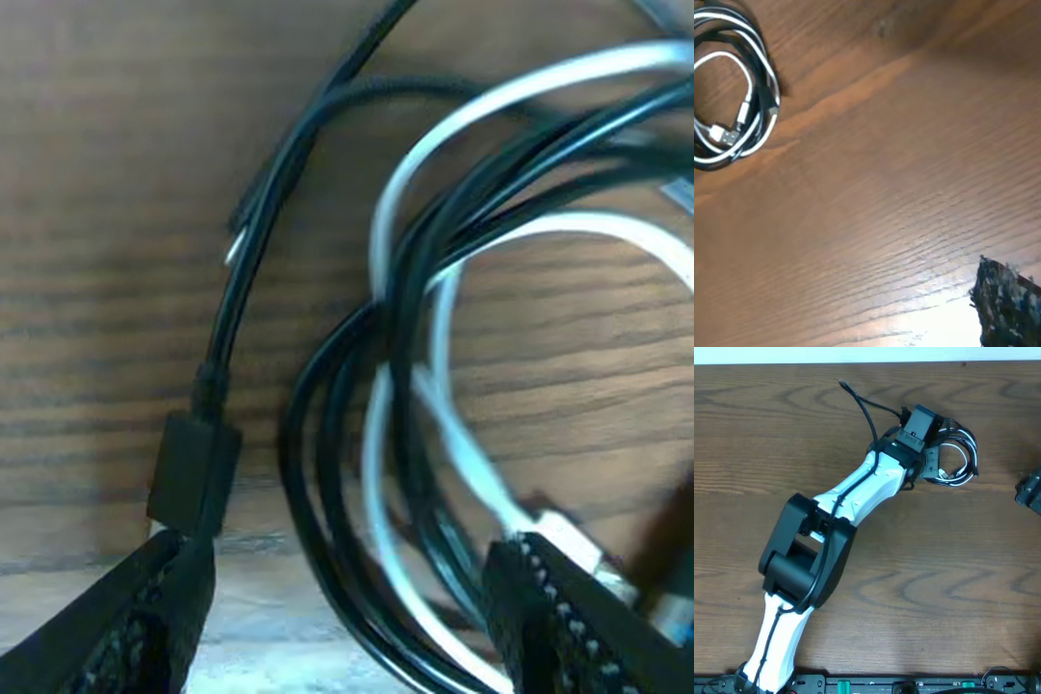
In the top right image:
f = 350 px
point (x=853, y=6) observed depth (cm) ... 28.8
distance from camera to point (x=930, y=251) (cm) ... 27.7
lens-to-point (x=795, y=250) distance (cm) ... 30.7
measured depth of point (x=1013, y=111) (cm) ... 26.0
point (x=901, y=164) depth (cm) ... 28.1
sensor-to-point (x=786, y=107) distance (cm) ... 30.6
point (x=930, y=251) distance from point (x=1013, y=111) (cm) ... 11.7
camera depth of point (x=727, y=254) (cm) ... 32.7
